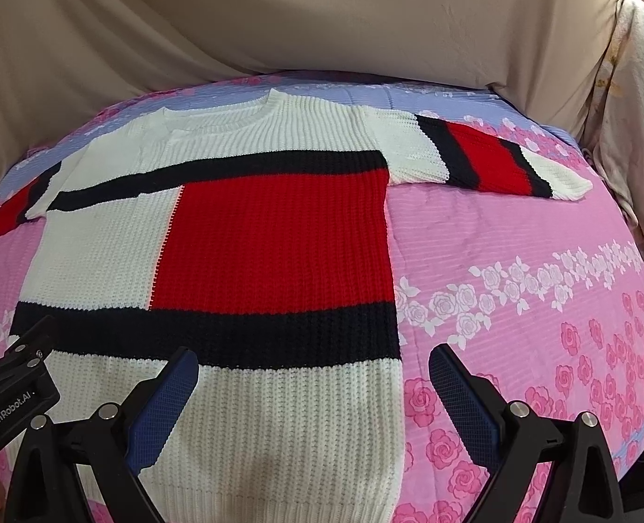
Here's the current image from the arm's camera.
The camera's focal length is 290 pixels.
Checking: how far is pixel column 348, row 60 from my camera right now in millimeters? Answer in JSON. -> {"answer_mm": 459}
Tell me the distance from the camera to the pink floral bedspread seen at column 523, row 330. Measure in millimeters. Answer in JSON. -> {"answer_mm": 225}
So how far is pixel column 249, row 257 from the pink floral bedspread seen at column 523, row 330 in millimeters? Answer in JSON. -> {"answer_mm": 270}
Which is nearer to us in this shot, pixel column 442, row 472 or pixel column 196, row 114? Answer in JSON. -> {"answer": "pixel column 442, row 472"}
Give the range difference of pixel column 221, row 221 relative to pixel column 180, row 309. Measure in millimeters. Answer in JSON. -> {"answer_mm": 56}
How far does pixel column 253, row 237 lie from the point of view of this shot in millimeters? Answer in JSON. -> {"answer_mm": 271}
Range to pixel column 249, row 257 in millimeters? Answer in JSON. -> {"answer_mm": 257}
